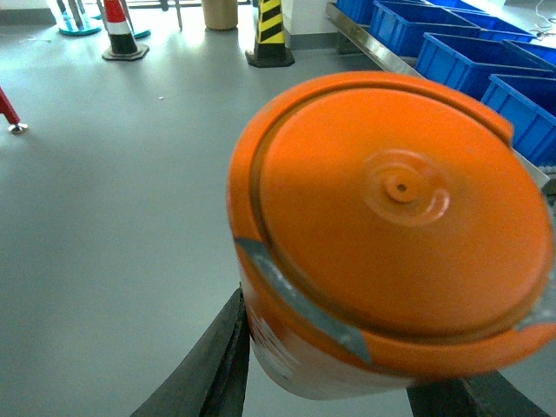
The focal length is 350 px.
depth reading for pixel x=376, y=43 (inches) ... 73.4
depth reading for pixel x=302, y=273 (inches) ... 2.8
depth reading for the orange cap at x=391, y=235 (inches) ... 2.9
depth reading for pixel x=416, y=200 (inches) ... 2.9
